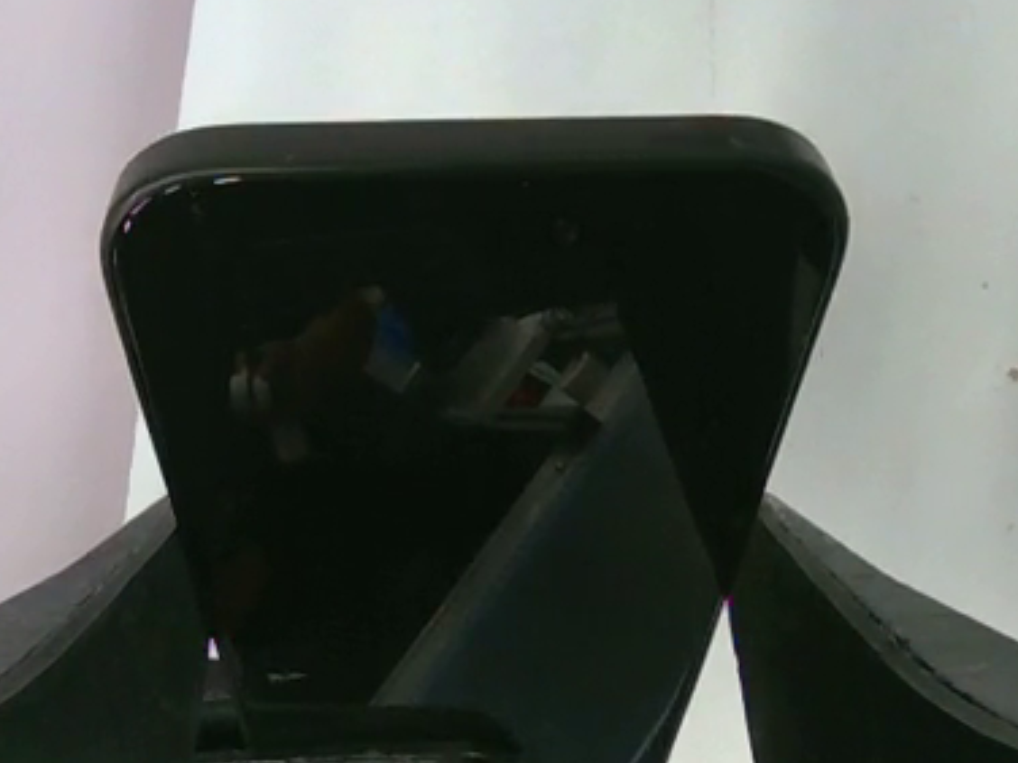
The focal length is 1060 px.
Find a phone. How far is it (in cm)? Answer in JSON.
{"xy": [469, 369], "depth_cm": 11.7}
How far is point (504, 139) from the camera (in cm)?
10.0
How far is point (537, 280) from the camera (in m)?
0.108
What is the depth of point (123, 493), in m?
0.809
